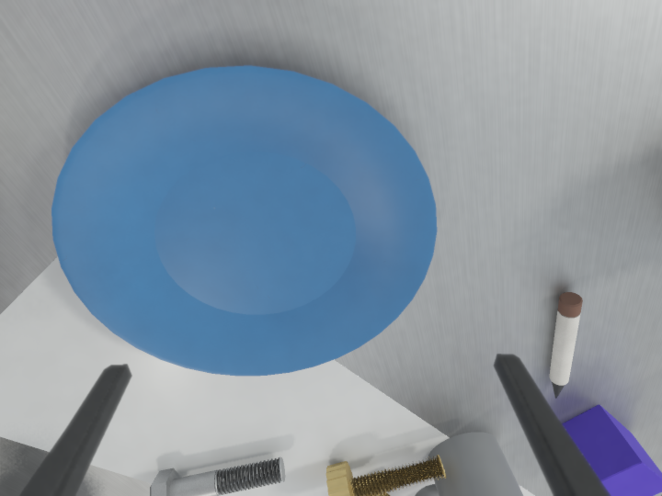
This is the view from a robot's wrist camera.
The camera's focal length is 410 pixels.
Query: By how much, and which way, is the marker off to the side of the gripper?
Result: From here, 18 cm right.
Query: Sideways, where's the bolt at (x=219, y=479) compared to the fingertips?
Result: Around 9 cm left.
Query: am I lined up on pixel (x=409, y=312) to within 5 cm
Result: No
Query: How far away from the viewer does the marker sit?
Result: Estimated at 30 cm.
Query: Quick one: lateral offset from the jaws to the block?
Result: Approximately 25 cm right.
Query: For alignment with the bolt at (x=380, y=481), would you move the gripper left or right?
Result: Right!
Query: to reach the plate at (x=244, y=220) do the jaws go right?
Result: No
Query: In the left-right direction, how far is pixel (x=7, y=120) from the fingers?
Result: It's 13 cm left.
